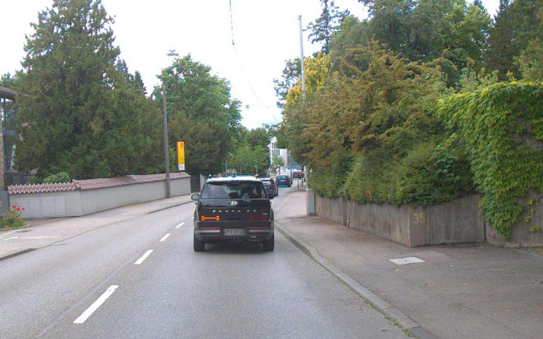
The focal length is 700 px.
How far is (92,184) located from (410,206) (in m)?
27.4

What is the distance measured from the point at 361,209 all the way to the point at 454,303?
444 inches

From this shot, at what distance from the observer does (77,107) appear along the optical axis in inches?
1834

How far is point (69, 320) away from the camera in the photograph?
781 cm

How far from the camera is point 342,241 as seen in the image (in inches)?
661

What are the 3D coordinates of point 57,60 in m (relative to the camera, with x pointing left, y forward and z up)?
(13.37, 43.22, 6.49)

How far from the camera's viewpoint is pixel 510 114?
13282mm

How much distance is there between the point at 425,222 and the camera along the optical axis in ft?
47.3

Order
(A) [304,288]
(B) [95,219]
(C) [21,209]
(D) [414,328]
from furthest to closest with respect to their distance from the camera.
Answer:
1. (B) [95,219]
2. (C) [21,209]
3. (A) [304,288]
4. (D) [414,328]

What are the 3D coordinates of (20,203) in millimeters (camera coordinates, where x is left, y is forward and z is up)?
(12827, 34974, -1629)

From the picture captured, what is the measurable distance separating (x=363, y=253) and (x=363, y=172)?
5252mm

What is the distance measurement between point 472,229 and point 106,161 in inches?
1265

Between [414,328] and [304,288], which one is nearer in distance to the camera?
[414,328]

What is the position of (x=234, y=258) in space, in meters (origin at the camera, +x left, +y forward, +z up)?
(0.77, 14.39, -1.77)

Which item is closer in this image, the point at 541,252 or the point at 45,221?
the point at 541,252

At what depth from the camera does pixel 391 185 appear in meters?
15.6

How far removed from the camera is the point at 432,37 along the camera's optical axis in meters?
63.5

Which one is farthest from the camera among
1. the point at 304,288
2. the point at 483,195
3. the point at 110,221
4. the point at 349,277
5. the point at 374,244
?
the point at 110,221

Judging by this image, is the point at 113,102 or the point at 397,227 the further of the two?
the point at 113,102

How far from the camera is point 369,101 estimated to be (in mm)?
17699

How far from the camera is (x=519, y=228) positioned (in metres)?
13.4

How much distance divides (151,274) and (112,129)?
115 feet

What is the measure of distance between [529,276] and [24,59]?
40.9 meters
